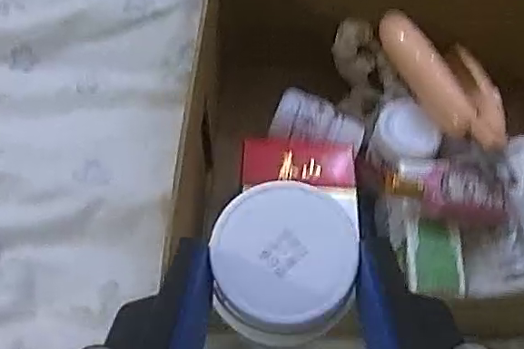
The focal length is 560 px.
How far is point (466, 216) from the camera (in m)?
0.246
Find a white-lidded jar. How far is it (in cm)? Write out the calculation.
Position in the image: (282, 243)
Edge pixels: (278, 182), (292, 345)
Apparent size = √((292 − 278)² + (345 − 182)²) = 164 px
True size ≈ 3.7 cm
Distance = focal length × true size / apparent size = 560 × 3.7 / 164 = 12.6 cm
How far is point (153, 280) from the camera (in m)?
0.269
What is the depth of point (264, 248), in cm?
11.8
